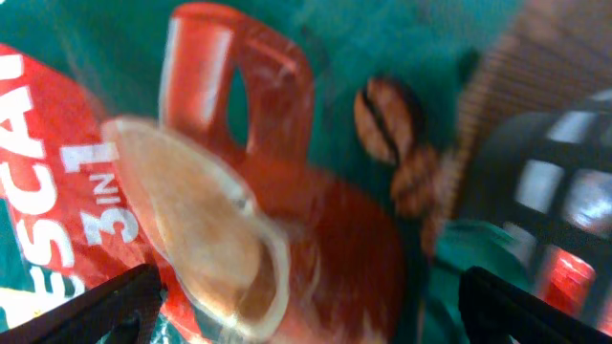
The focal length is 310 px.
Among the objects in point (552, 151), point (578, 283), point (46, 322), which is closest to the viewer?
point (46, 322)

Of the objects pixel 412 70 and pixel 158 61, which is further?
pixel 412 70

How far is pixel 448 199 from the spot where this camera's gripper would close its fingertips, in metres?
0.12

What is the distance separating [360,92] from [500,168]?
0.266ft

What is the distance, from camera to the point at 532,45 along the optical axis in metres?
0.18

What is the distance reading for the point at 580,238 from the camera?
11.1 cm

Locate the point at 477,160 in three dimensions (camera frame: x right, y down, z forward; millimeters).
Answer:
(98, -7, 178)

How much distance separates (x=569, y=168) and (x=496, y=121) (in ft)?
0.22

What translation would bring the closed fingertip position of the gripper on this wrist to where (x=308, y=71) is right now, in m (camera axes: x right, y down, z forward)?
(0.001, -0.083, 0.055)

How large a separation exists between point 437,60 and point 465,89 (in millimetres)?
24

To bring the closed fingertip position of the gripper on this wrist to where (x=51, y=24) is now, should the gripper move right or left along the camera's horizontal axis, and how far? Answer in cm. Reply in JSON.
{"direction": "left", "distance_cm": 10.1}

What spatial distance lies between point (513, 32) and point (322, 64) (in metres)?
0.11

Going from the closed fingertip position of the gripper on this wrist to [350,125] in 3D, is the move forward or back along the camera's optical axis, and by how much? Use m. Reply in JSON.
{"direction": "forward", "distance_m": 0.066}

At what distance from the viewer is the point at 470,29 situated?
16.4 centimetres

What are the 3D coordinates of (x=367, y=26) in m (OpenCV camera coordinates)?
(0.029, -0.072, 0.151)

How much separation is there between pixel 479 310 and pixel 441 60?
12.9 cm

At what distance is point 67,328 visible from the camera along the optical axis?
0.06 meters

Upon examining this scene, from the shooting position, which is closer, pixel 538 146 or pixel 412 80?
pixel 538 146

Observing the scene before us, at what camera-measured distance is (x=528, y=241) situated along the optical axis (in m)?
0.13

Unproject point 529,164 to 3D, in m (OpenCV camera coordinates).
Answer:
(0.100, -0.003, 0.139)

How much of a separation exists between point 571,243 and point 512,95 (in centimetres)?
10.0

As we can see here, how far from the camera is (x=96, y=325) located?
0.07 m

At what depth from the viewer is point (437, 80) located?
16.7 centimetres

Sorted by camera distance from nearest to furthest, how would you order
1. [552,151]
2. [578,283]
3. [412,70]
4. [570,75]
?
[578,283] < [552,151] < [412,70] < [570,75]

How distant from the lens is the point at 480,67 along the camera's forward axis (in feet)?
0.56

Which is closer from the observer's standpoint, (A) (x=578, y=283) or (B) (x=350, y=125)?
(A) (x=578, y=283)

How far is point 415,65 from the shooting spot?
162mm
